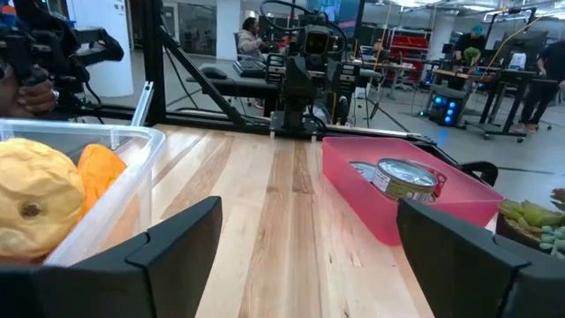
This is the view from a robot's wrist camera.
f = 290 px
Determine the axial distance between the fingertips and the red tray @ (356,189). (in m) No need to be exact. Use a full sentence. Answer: Only counting the approach direction, the red tray @ (356,189) is forward of the fingertip plane by 0.30 m.
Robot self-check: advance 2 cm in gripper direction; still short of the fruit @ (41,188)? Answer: Yes
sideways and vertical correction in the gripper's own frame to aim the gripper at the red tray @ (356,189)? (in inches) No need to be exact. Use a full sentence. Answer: It's 4 in right and 5 in down in the gripper's frame.
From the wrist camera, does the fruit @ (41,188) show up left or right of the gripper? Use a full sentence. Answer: With the gripper as reference, the fruit @ (41,188) sits to the left.
